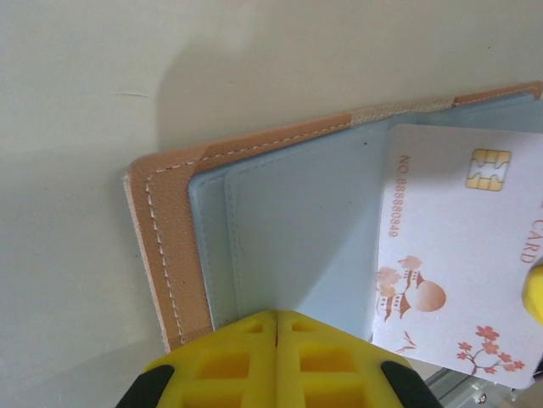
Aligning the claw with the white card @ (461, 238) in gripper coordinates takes 2.1 in to the right and 0.8 in up.
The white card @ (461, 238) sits 2.4 in from the gripper's fingertips.
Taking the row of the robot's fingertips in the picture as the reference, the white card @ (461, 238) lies above it.
